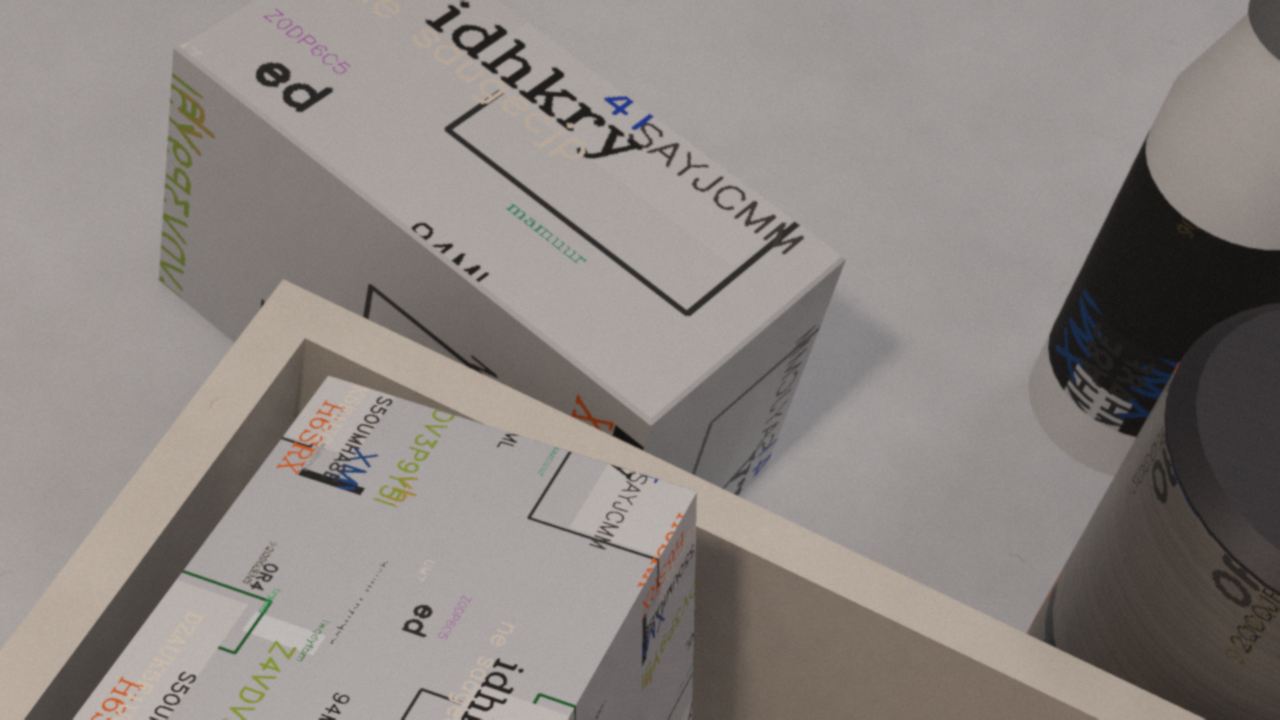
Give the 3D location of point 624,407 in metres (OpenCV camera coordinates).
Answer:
(-0.003, 0.009, 0.470)

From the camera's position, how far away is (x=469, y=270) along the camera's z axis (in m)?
0.481

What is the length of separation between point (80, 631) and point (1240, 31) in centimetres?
25.2

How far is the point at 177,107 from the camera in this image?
20.27 inches

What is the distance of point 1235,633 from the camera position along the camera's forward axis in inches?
17.30

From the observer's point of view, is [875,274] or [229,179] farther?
[875,274]

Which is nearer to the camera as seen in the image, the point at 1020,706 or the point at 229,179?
the point at 1020,706

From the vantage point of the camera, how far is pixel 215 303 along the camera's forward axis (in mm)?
548

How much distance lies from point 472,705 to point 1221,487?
0.139 m

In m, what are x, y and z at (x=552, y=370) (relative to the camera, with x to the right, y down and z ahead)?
(-0.016, 0.002, 0.478)

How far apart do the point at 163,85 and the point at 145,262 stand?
55 millimetres

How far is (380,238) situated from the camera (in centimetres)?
49.2

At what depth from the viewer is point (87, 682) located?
42.8 centimetres

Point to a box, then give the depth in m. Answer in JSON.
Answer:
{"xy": [490, 219], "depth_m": 0.490}

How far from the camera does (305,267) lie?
0.516 meters

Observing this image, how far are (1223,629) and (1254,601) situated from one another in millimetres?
11

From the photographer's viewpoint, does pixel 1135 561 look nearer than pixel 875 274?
Yes

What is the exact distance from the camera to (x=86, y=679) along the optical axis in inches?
16.80
